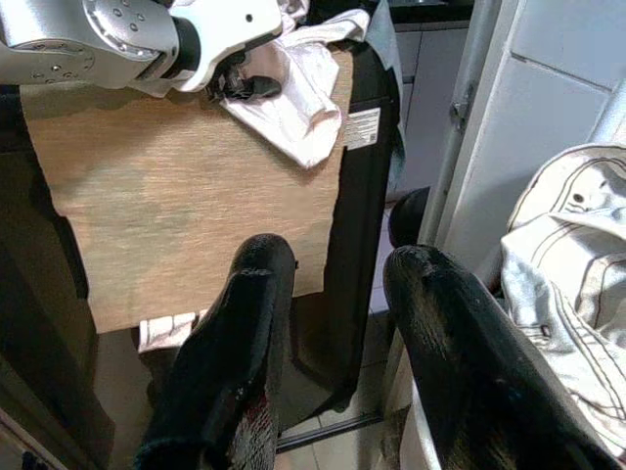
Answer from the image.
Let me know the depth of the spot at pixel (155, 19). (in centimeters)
29.7
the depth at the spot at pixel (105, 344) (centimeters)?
61.3
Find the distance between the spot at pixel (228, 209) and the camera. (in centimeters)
50.8
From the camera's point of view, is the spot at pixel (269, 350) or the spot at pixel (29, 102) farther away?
spot at pixel (29, 102)
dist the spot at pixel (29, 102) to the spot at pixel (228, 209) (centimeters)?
22.9
